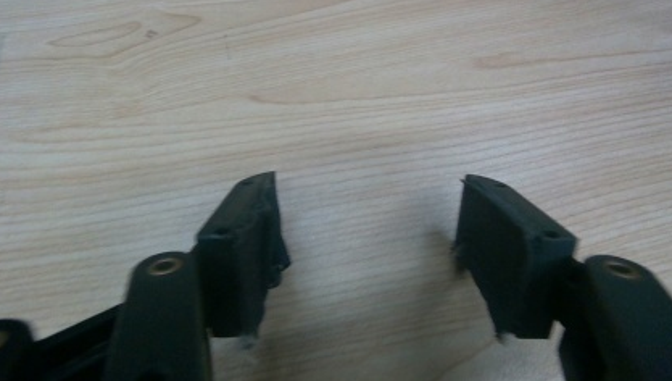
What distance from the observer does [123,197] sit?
0.112 m

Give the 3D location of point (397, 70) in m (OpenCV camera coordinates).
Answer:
(0.024, -0.048, 0.139)

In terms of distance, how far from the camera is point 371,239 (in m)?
0.106

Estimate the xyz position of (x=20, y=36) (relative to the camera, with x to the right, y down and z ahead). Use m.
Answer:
(-0.132, -0.064, 0.146)

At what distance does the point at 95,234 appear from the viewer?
0.106 metres

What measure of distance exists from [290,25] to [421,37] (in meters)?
0.056

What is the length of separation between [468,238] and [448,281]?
2.0cm

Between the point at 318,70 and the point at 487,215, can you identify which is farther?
the point at 318,70

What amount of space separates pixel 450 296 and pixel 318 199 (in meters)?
0.049

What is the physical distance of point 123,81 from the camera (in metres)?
0.135

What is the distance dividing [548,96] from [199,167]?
0.433 feet

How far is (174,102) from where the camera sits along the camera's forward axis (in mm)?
130

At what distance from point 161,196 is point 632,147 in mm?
163

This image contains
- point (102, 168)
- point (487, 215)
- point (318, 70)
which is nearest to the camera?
point (487, 215)

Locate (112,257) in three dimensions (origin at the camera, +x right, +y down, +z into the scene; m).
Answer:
(-0.066, 0.020, 0.103)

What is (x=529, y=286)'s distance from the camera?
65 millimetres

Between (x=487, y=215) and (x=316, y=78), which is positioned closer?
(x=487, y=215)

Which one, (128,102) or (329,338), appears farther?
(128,102)

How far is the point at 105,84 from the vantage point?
13.4 cm

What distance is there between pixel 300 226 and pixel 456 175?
55 mm

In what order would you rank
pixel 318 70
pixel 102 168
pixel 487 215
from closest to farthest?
pixel 487 215 < pixel 102 168 < pixel 318 70

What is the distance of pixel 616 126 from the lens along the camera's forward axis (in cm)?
12.7

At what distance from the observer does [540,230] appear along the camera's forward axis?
0.064 m
